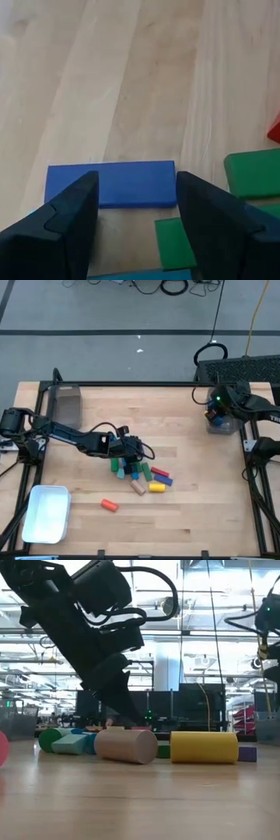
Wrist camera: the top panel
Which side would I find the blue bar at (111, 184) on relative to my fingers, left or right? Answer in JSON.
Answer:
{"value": "left"}
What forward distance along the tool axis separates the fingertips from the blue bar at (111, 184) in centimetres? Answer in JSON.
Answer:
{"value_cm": 2.9}
